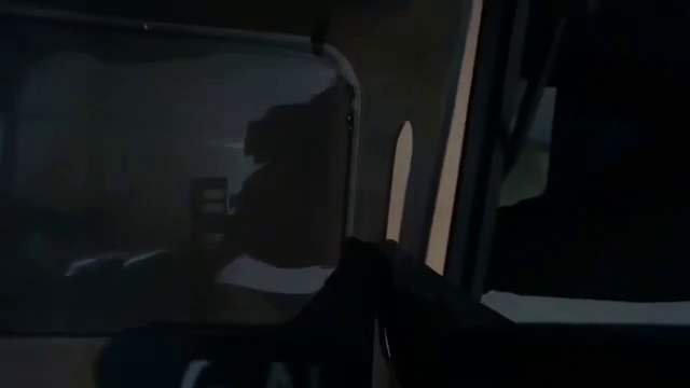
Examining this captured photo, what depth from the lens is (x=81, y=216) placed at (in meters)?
0.128

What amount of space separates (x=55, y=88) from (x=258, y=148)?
0.237ft

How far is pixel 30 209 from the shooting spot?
4.91 inches

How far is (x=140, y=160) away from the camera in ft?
0.422

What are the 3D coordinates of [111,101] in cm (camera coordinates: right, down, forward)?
(-8.5, -3.4, 12.5)

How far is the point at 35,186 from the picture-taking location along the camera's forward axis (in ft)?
0.407

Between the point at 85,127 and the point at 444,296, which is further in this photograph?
the point at 85,127

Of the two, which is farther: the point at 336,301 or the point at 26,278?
the point at 26,278

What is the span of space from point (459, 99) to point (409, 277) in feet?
0.312

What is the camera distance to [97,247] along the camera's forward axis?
0.427 feet

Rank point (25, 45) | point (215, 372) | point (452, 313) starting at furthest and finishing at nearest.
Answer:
point (25, 45)
point (452, 313)
point (215, 372)

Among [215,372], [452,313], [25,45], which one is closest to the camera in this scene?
[215,372]

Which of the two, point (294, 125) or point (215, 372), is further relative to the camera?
point (294, 125)

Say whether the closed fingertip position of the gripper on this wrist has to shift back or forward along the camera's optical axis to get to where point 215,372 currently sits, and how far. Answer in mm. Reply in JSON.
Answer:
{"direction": "back", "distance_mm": 75}

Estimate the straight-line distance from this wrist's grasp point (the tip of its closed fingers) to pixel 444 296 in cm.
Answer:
4.3

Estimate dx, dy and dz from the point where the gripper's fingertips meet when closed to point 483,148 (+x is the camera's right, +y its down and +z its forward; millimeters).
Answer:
(49, -40, 41)

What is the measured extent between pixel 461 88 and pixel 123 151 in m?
0.134

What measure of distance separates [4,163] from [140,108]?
0.163 ft

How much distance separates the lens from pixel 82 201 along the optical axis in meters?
0.127

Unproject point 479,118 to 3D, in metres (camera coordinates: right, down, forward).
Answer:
(0.056, -0.034, 0.149)

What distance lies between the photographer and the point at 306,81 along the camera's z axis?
13.2 cm

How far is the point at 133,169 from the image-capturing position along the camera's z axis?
5.07 inches

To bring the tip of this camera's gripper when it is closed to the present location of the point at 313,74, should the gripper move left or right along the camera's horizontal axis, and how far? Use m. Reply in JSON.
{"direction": "left", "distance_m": 0.023}

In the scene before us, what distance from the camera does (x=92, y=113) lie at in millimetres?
124

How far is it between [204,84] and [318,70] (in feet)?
0.139

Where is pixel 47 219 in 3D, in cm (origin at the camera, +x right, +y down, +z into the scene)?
(-11.0, 0.8, 12.6)

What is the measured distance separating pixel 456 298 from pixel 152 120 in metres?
0.120
